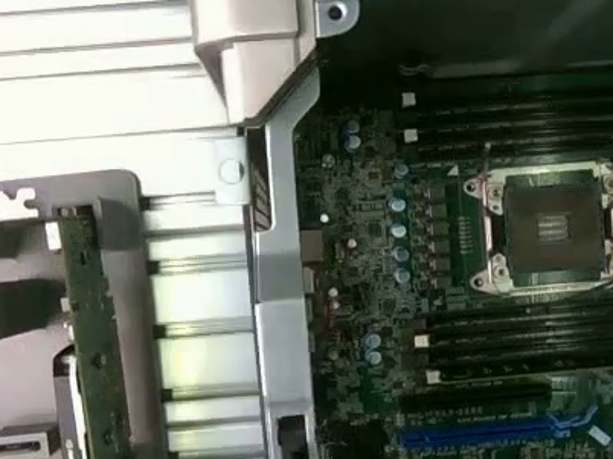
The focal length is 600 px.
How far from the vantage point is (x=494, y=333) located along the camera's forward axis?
13.70 inches

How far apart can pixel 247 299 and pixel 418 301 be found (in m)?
0.104

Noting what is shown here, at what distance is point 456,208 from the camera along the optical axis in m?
0.353

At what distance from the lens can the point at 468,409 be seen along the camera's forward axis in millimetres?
348

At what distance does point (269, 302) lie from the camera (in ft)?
0.663

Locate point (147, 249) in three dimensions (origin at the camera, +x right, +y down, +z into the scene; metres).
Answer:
(-0.098, 0.013, 0.373)

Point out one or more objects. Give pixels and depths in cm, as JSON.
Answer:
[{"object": "gpu", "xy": [89, 360], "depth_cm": 29.8}]

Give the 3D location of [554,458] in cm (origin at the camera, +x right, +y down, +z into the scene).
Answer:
(14.9, 13.8, 34.9)

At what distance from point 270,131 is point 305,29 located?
37 millimetres

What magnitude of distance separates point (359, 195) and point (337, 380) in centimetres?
11.0

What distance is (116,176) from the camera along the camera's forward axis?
36.9 cm

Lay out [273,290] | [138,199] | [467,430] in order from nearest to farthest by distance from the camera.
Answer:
[273,290], [467,430], [138,199]

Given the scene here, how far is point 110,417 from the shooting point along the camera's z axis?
0.318m

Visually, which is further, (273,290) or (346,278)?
(346,278)

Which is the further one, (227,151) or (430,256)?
(430,256)

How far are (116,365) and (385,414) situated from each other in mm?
158

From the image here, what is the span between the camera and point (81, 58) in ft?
1.236

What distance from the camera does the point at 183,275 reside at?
1.221ft
